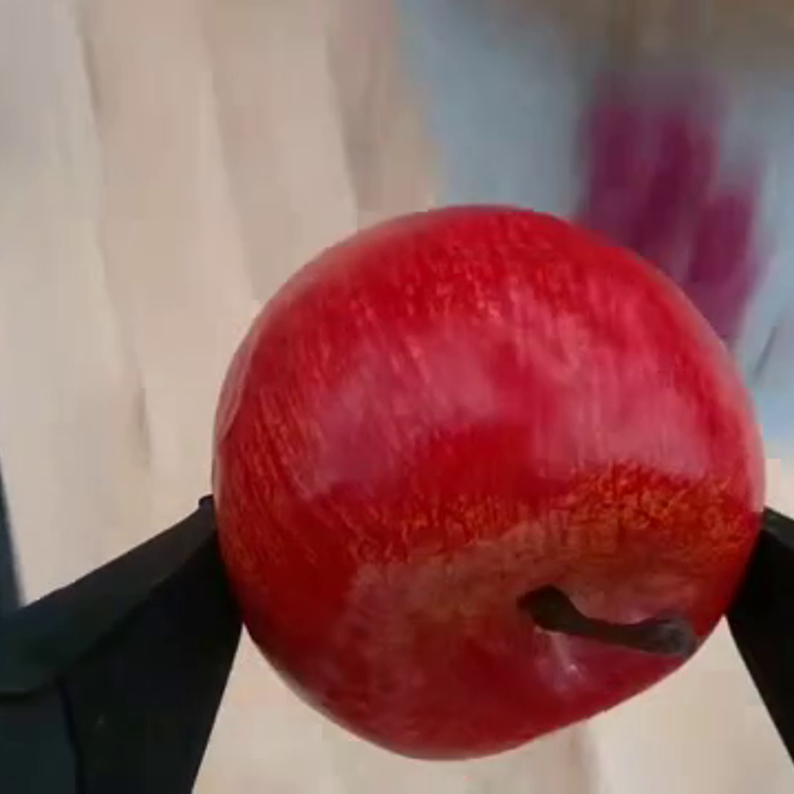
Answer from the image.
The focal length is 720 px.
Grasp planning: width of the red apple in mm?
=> 67 mm or so.
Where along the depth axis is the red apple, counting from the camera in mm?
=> That's 76 mm.
